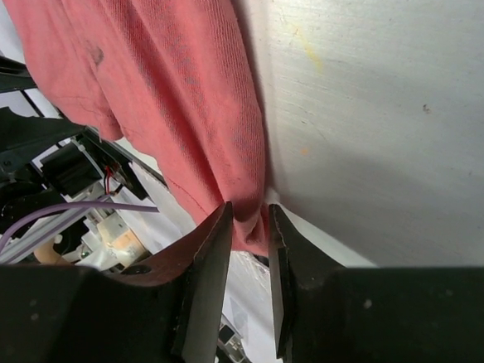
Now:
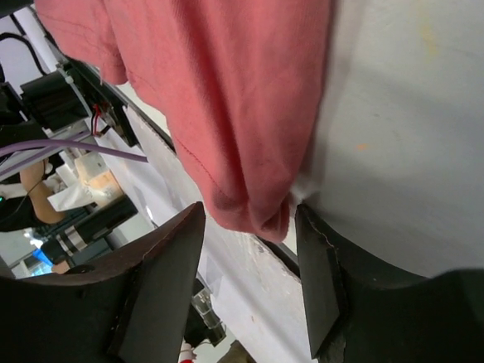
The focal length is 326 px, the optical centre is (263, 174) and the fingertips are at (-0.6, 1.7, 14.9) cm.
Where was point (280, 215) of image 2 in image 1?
[263, 228]
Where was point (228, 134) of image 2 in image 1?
[203, 163]
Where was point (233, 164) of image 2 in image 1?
[212, 188]
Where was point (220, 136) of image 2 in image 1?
[198, 166]
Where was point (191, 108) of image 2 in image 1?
[171, 147]
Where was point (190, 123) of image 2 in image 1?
[173, 160]
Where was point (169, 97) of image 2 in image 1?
[154, 141]
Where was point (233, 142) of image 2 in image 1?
[208, 168]
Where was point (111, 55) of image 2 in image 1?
[106, 116]
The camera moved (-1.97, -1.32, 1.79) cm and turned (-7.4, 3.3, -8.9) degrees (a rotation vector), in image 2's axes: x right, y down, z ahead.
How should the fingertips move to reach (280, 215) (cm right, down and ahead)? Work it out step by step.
Match in image 1: (263, 228)
Lens distortion: small
With the camera's turn undone = (263, 228) rotated by (7.4, -3.3, 8.9) degrees = (239, 184)
Parallax in x = 239 − 280 = -41 px
Pixels from centre = 239 − 263 = -24 px
Depth = (focal length × move right − pixels from centre × move ahead) / parallax = (326 × (-1.97) − (-24) × 1.79) / (-41) = (-642.22 − (-42.96)) / (-41) = -599.26 / (-41) = 14.6 cm
Right of the camera = (x − centre x) × depth / focal length = (280 − 263) × 14.6 / 326 = 0.8 cm
Down from the camera = (y − centre y) × depth / focal length = (215 − 174) × 14.6 / 326 = 1.8 cm
From the fingertips = (right, down, depth) − fingertips = (0.8, 1.8, 14.6) − (-0.6, 1.7, 14.9) = (1.4, 0.1, -0.3) cm
Would closing now pinch that exact spot? yes
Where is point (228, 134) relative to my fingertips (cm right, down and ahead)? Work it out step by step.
Match in image 1: (203, 163)
Lens distortion: small
With the camera's turn undone = (203, 163) rotated by (7.4, -3.3, 8.9) degrees = (188, 109)
Parallax in x = 188 − 228 = -40 px
Pixels from centre = 188 − 263 = -75 px
Depth = (focal length × move right − pixels from centre × move ahead) / parallax = (326 × (-1.97) − (-75) × 1.79) / (-40) = (-642.22 − (-134.25)) / (-40) = -507.97 / (-40) = 12.7 cm
Right of the camera = (x − centre x) × depth / focal length = (228 − 263) × 12.7 / 326 = -1.4 cm
Down from the camera = (y − centre y) × depth / focal length = (134 − 174) × 12.7 / 326 = -1.6 cm
From the fingertips = (right, down, depth) − fingertips = (-1.4, -1.6, 12.7) − (-0.6, 1.7, 14.9) = (-0.8, -3.3, -2.2) cm
Would closing now pinch that exact spot? no
